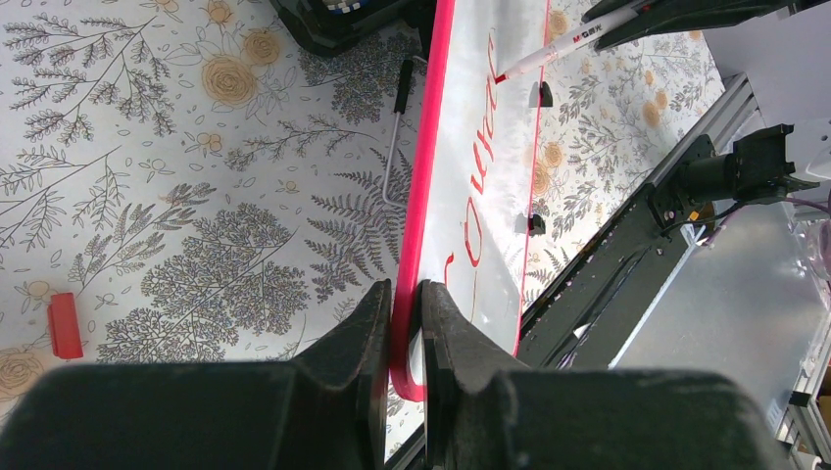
**From the camera's view, which side of the red marker cap seen at x=62, y=313 should I push, left or right, to slide it away from the pen seen at x=593, y=29?**
right

**If the photo were mistakenly rotated 180 degrees and then flipped top-to-bottom, which side of centre would the pen seen at x=593, y=29 be on, left or right?**
left

**If each object's y is its pixel distance from the top edge of the image, which is nearer zero, the red marker cap seen at x=62, y=313 or the pen seen at x=593, y=29?**
the pen

